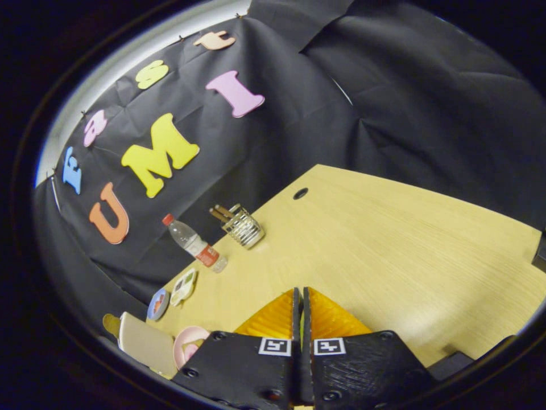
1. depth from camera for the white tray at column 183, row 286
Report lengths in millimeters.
About 556mm.
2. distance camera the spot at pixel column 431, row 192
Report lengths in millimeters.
Looks like 234mm.
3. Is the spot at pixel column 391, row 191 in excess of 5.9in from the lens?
Yes
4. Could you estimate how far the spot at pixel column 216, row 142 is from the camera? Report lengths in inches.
I'd say 30.4in.
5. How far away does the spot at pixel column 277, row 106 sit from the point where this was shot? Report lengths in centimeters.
Around 76.3cm.
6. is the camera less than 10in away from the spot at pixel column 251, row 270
No
